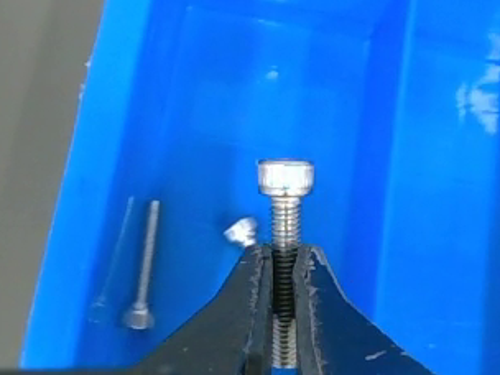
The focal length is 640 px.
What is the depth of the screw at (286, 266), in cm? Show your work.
Physical size: about 4.5 cm
Opposite edges: (286, 160), (286, 367)
Apparent size = 367 - 160 = 207 px
Distance from the camera = focal length * physical size / apparent size = 640 * 4.5 / 207 = 13.9 cm
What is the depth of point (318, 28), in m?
0.267
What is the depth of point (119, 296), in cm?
22.3
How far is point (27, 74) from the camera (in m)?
0.255
